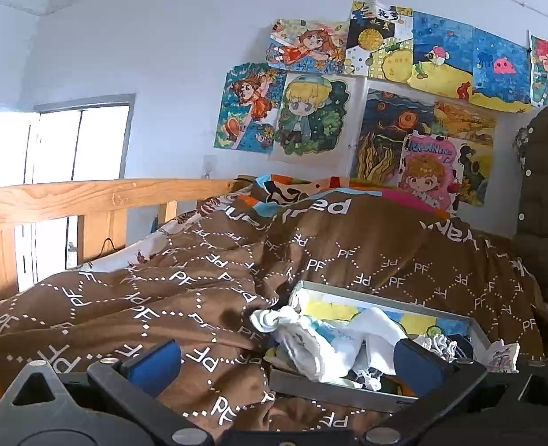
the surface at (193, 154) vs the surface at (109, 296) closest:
the surface at (109, 296)
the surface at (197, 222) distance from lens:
28 inches
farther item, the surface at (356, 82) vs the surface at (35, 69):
the surface at (35, 69)
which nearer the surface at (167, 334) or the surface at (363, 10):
the surface at (167, 334)
